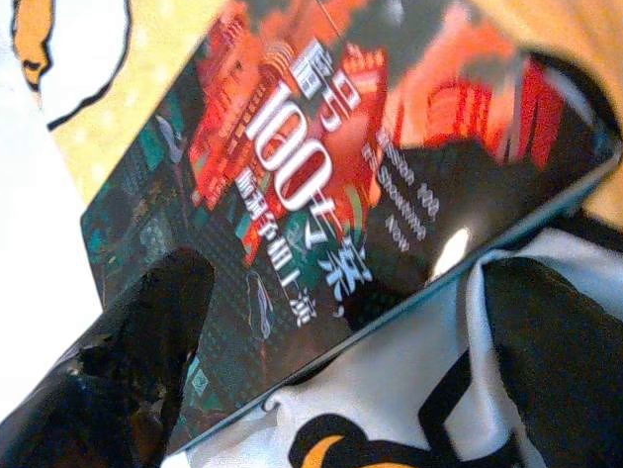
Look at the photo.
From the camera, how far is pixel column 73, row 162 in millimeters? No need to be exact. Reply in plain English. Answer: In this image, the depth of pixel column 73, row 162 is roughly 261 mm.
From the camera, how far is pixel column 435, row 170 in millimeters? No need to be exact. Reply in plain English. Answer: In this image, the depth of pixel column 435, row 170 is roughly 99 mm.
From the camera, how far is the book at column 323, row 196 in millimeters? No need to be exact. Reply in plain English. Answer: In this image, the depth of the book at column 323, row 196 is roughly 123 mm.
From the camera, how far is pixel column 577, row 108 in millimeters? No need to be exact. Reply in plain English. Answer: In this image, the depth of pixel column 577, row 108 is roughly 83 mm.
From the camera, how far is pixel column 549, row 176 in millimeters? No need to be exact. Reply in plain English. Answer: In this image, the depth of pixel column 549, row 176 is roughly 86 mm.
